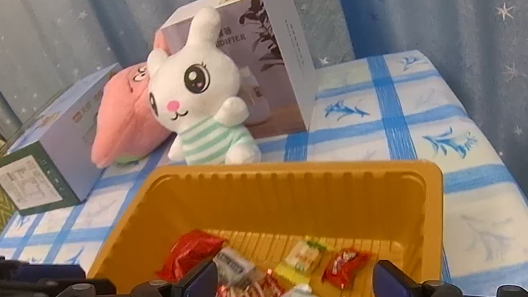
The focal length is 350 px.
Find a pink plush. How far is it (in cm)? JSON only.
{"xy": [128, 130], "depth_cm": 44.5}
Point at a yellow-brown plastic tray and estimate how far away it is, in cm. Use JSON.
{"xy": [380, 208], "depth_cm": 26.2}
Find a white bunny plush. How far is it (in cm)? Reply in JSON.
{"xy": [193, 86], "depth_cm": 32.8}
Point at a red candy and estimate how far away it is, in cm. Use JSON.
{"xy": [343, 265], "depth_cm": 25.5}
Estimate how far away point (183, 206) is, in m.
0.339
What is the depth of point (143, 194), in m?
0.317
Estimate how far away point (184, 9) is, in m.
0.386
